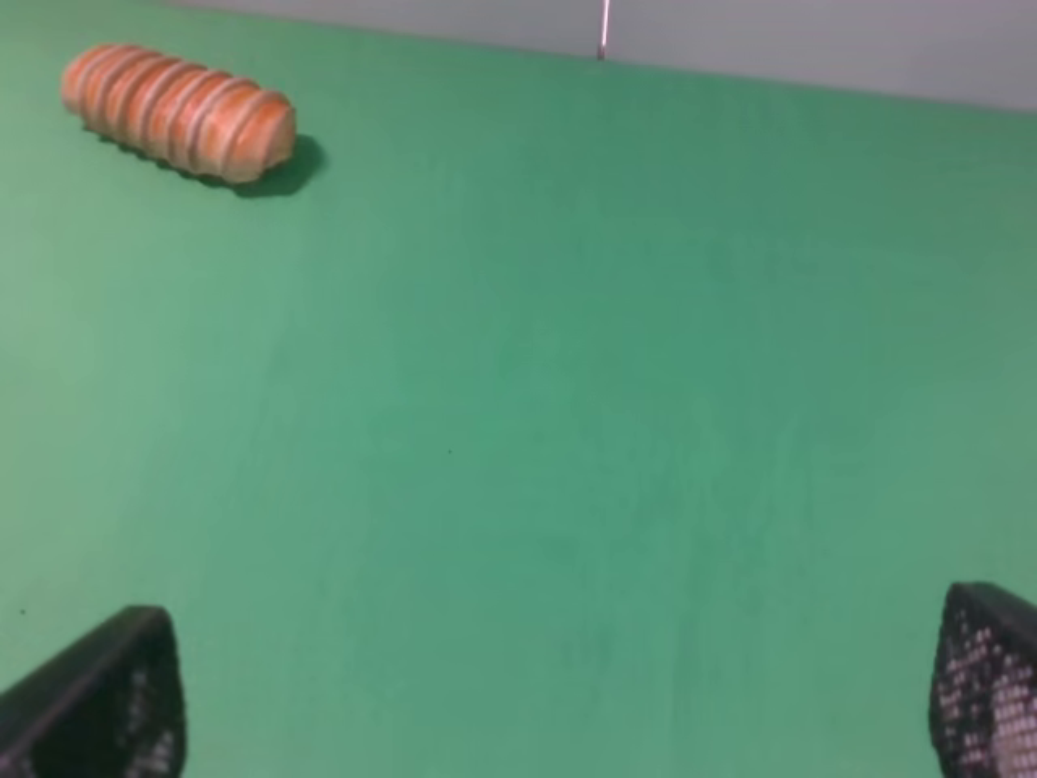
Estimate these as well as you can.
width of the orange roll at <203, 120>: 2.3 in
